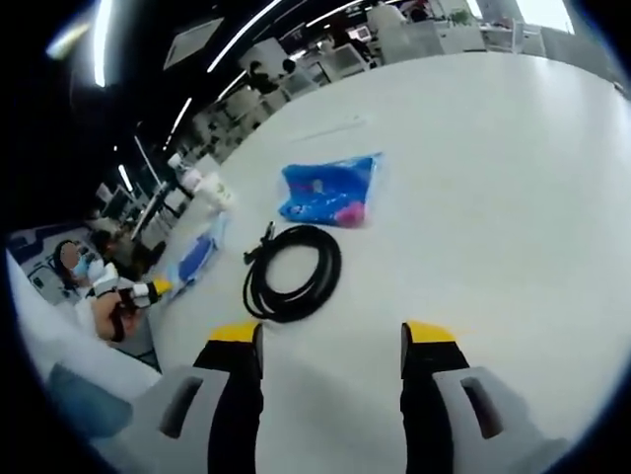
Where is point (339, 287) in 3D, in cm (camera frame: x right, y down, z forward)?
(1.0, 4.9, 17.3)

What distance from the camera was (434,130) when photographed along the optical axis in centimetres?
23.7

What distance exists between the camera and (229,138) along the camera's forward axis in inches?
165.74

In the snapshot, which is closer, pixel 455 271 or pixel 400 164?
pixel 455 271

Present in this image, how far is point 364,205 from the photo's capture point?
19.6 cm

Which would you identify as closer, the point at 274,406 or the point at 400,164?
the point at 274,406

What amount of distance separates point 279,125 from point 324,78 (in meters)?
2.899

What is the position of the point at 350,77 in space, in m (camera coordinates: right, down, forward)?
(0.104, -0.697, 0.763)

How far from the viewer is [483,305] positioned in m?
0.103

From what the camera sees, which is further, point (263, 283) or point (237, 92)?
point (237, 92)

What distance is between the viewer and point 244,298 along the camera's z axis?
0.651 ft

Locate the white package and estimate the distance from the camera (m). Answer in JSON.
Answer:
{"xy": [197, 259], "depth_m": 0.333}

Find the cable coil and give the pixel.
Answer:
(294, 275)

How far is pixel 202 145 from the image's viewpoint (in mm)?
4189

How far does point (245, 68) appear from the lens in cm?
355.0

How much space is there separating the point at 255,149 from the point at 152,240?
1725 millimetres

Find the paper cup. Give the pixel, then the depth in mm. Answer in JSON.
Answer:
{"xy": [215, 195], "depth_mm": 392}

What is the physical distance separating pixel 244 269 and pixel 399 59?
1546mm

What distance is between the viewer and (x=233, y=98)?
13.082ft

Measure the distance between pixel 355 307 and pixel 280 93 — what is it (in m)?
3.911

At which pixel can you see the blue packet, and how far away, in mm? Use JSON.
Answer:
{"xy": [330, 190], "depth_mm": 247}
